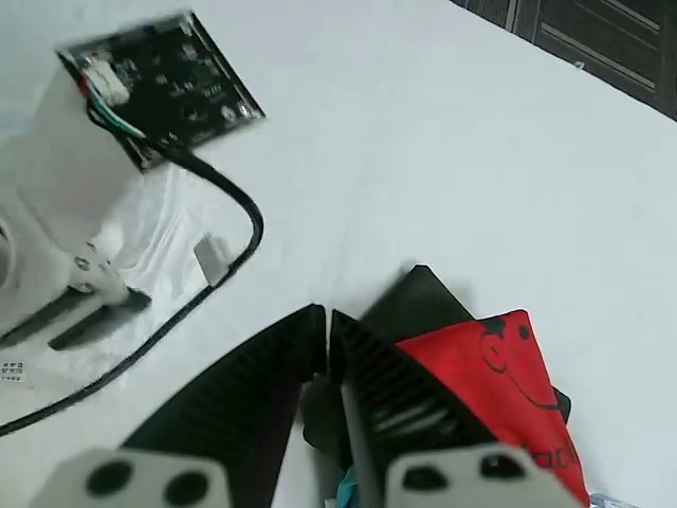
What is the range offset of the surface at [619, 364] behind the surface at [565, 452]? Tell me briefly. Just about 4.3 inches.
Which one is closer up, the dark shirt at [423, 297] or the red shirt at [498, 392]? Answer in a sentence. The red shirt sits closer.
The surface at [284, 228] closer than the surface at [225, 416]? No.
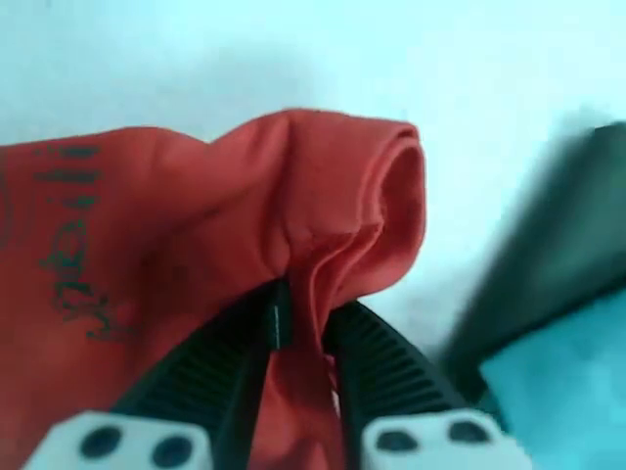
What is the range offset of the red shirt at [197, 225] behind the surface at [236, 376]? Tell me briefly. Just about 1.5 inches.
